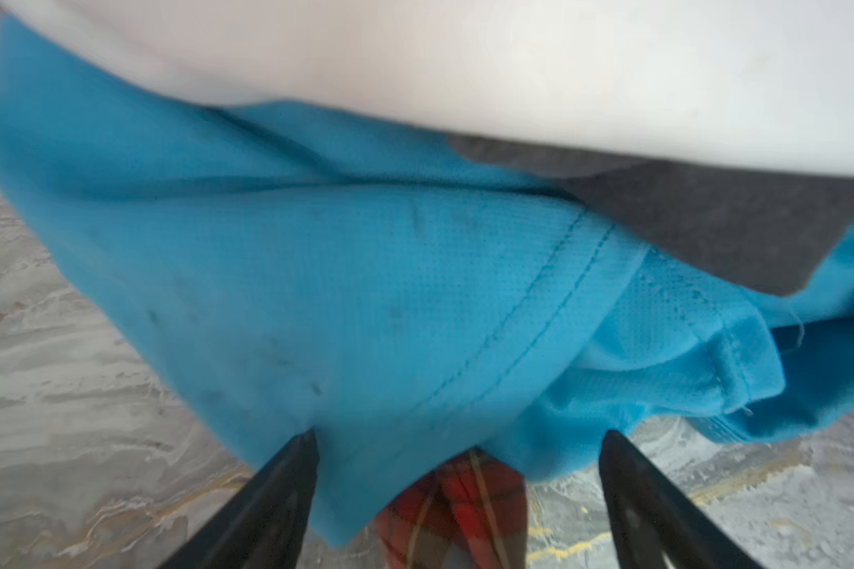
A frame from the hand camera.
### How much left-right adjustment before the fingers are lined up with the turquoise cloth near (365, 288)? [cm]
Left: 1.9 cm

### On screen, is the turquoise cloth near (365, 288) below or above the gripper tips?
Above

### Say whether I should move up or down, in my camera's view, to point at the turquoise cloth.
Up

